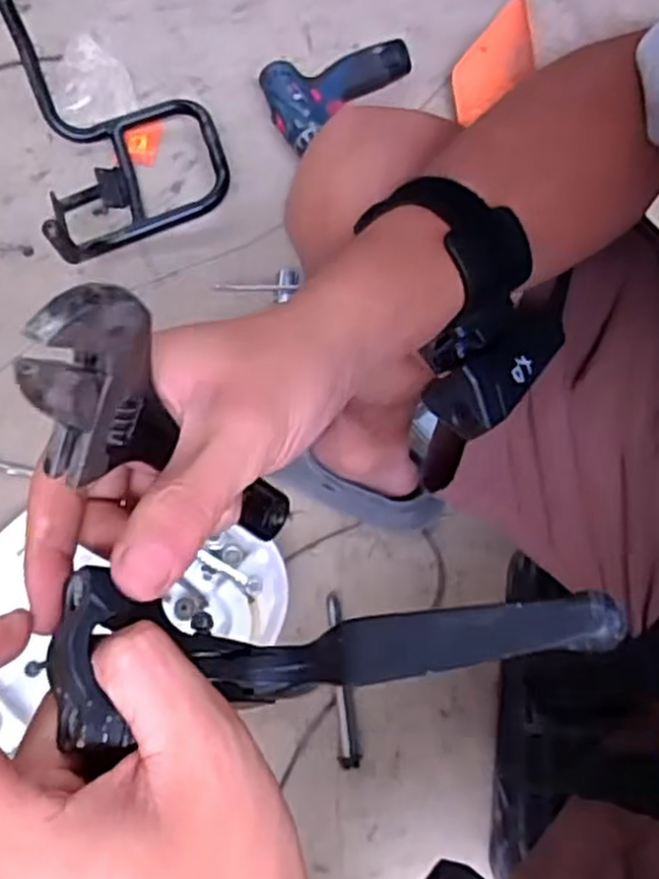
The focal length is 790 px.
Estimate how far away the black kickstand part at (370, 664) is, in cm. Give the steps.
Edges: (61, 610), (621, 639)
True size ≈ 16.0 cm
Apparent size = √((621 − 61)² + (639 − 610)²) = 561 px
Distance = focal length × true size / apparent size = 790 × 16.0 / 561 = 22.5 cm
